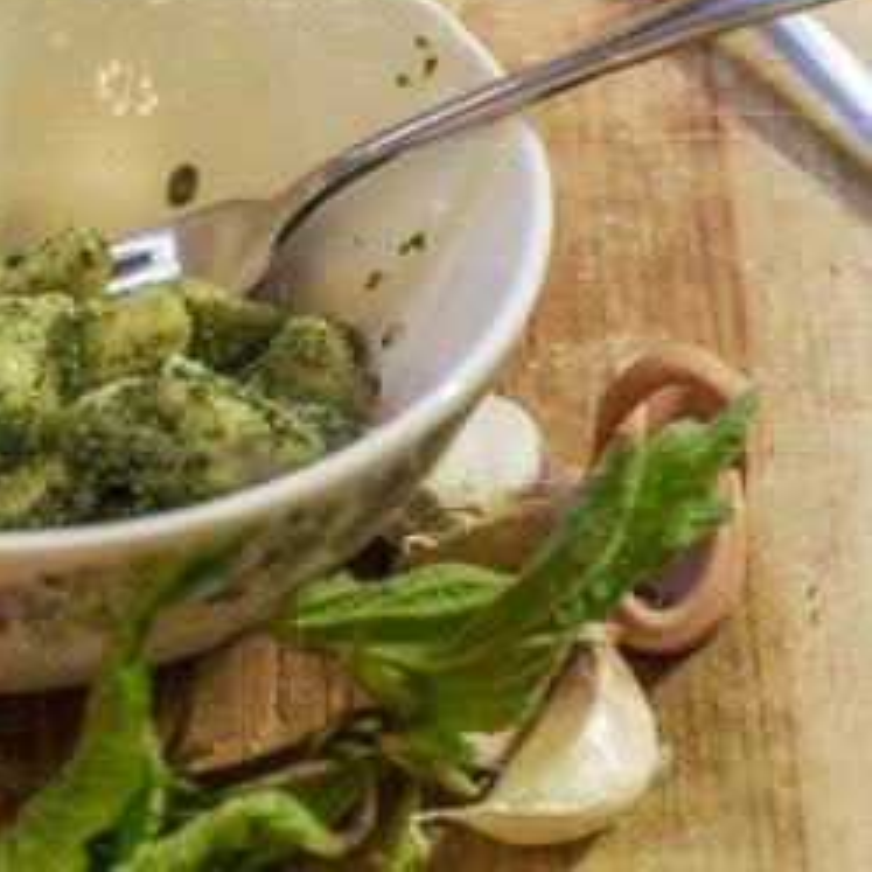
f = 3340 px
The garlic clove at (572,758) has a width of 1.6cm.
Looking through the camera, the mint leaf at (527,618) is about 40.1cm away.
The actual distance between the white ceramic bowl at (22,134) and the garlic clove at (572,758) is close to 14.4cm.
